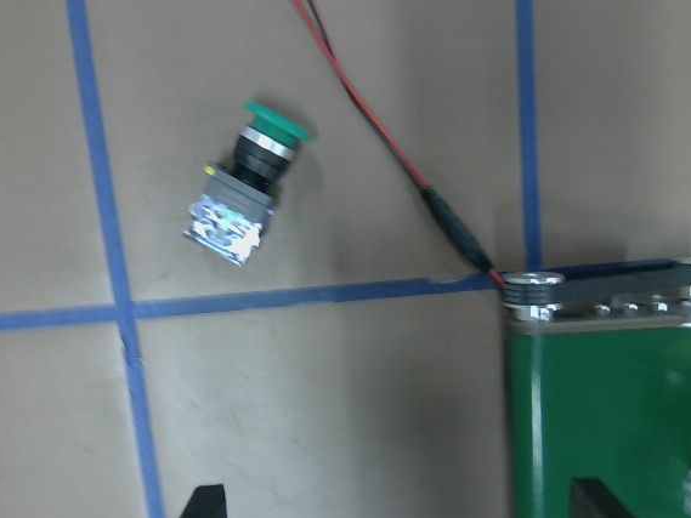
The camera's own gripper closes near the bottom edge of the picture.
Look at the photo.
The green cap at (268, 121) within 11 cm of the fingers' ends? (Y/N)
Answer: N
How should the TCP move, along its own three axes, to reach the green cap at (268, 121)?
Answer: left by 5.4 cm, up by 12.8 cm, forward by 13.5 cm
